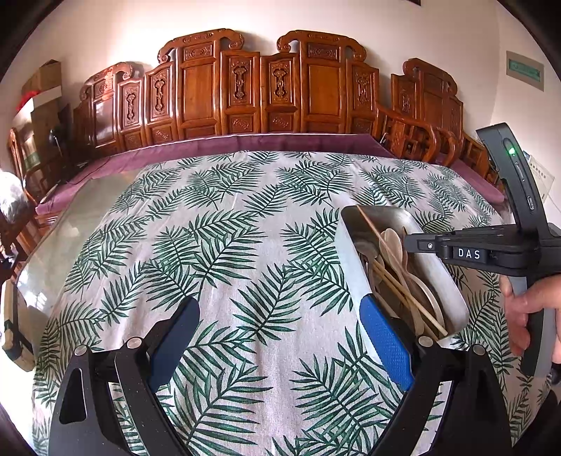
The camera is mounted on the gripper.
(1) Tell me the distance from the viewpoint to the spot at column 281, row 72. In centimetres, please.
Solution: Roughly 92.9 centimetres.
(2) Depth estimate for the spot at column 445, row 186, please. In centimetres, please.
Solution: Roughly 50.0 centimetres.
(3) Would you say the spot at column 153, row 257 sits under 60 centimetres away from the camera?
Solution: Yes.
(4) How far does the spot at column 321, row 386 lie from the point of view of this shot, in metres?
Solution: Roughly 0.173 metres.
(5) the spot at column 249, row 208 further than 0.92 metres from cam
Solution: No.
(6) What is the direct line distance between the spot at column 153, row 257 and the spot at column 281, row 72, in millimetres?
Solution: Roughly 1157 millimetres.
